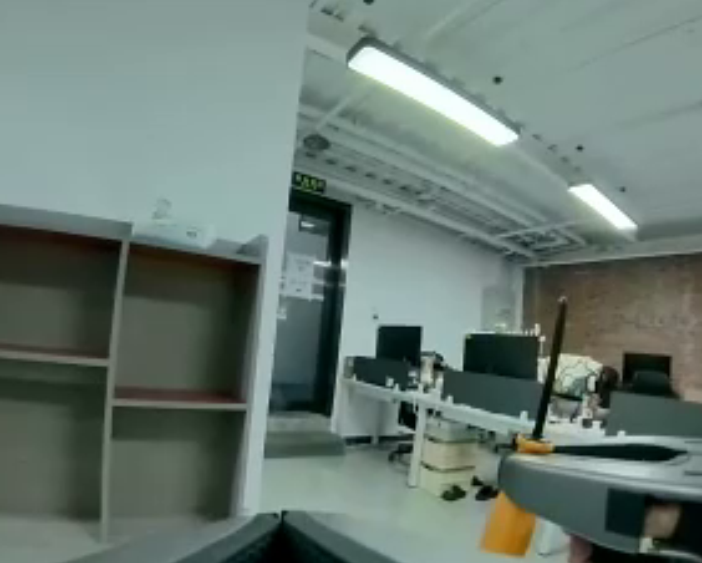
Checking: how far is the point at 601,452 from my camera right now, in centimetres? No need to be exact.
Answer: The camera is 19 centimetres from the point at 601,452.
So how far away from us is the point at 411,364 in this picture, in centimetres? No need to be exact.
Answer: It's roughly 325 centimetres from the lens.
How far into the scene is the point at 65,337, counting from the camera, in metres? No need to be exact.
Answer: Approximately 0.58 metres.
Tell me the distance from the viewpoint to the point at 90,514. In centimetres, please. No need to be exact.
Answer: Depth: 55 centimetres.
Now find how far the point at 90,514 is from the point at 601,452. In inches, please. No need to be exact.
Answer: ~33 inches
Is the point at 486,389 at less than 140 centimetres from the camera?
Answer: No
